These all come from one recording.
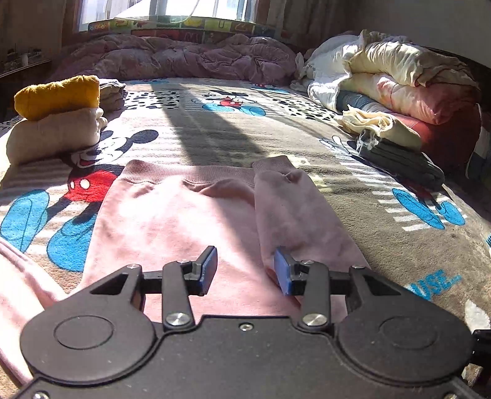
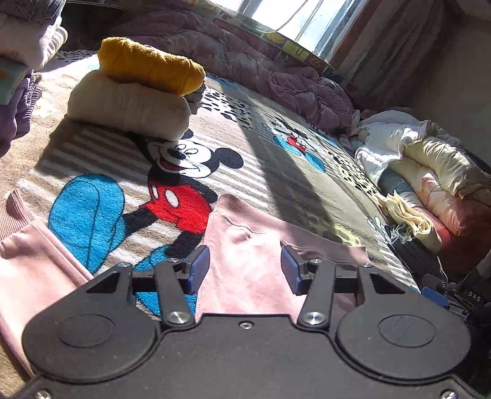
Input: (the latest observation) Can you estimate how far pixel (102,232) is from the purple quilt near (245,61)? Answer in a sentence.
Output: The segment joining the purple quilt near (245,61) and pixel (102,232) has a length of 1293 mm.
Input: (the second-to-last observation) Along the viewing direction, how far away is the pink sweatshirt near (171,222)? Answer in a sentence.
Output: Along the camera's viewing axis, the pink sweatshirt near (171,222) is 224 mm out.
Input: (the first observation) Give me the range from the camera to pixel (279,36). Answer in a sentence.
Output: The distance from the camera to pixel (279,36) is 1448 mm.
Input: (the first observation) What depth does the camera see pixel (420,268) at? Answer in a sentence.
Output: The distance from the camera to pixel (420,268) is 206 mm.
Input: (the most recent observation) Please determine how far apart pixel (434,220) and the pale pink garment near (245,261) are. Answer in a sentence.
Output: From pixel (434,220) to the pale pink garment near (245,261) it is 762 mm.
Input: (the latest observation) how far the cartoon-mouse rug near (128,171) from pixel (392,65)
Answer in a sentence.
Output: The distance of the cartoon-mouse rug near (128,171) from pixel (392,65) is about 1949 mm.
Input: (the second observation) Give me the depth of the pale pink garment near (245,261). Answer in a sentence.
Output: The z-distance from the camera to the pale pink garment near (245,261) is 233 mm.
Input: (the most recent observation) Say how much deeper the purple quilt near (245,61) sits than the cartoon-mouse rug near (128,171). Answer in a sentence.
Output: Seen from the camera, the purple quilt near (245,61) lies further off than the cartoon-mouse rug near (128,171) by about 914 mm.
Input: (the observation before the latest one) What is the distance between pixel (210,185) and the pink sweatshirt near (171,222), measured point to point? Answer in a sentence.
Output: The segment joining pixel (210,185) and the pink sweatshirt near (171,222) has a length of 70 mm.
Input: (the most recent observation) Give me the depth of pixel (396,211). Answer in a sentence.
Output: The distance from the camera to pixel (396,211) is 561 mm.
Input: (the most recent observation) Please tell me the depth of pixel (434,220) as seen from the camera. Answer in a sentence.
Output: Pixel (434,220) appears at a camera distance of 604 mm.
